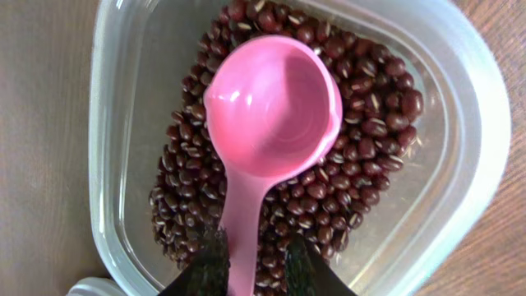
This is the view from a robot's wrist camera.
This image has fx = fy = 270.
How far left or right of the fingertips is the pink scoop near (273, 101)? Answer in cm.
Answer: right by 0.5 cm
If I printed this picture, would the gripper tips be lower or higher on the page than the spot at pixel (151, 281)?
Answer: higher
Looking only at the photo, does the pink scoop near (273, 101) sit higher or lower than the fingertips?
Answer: higher
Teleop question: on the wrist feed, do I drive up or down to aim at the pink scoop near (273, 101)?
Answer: up
